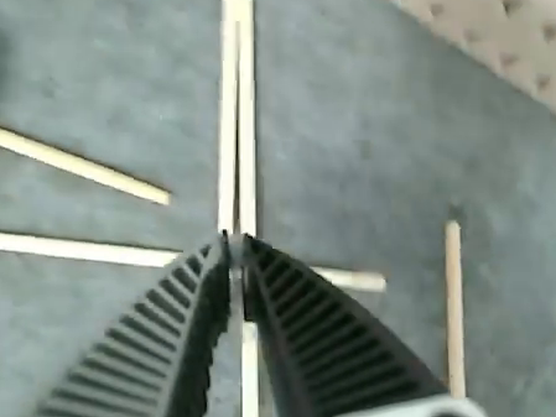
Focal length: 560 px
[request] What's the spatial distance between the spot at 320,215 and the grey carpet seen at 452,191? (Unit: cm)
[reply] 5.6 centimeters
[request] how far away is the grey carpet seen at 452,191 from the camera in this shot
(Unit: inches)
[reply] 9.0 inches
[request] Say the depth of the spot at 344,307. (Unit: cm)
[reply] 10.6 centimeters
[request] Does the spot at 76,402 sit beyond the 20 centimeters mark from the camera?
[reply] No
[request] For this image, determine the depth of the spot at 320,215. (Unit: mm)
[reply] 222 millimeters
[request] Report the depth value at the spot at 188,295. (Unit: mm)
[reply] 111 millimeters
